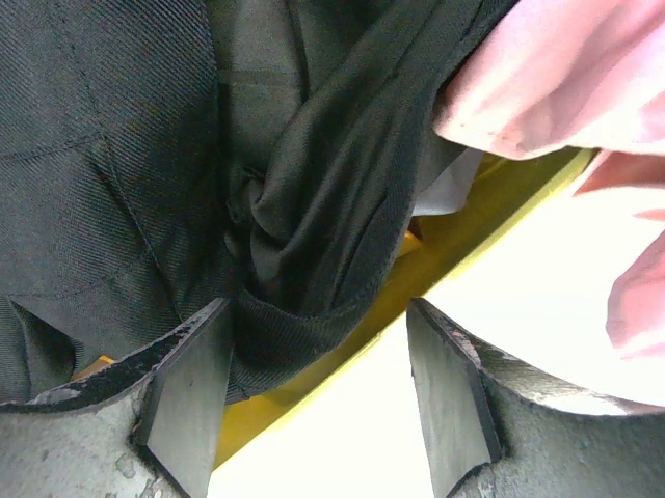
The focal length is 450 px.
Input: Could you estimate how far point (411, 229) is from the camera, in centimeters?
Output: 20.3 cm
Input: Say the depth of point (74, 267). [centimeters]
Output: 13.4 cm
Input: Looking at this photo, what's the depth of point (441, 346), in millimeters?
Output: 104 mm
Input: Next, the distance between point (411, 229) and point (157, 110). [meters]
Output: 0.122 m
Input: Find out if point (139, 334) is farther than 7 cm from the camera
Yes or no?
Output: Yes
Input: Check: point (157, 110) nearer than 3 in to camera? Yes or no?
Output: No
